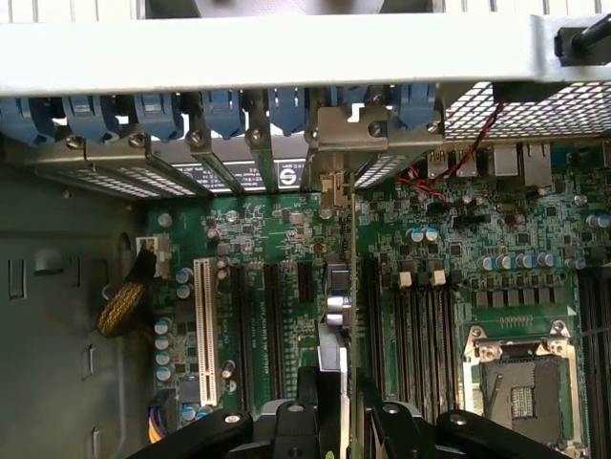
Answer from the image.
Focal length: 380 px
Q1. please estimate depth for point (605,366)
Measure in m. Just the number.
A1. 0.243

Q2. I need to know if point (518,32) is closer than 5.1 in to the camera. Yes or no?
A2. Yes

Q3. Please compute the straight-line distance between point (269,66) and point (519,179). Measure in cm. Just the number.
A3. 19.1

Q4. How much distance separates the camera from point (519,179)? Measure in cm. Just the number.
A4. 22.1

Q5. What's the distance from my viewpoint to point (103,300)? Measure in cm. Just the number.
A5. 18.8

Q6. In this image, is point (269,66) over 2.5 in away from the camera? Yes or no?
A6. Yes

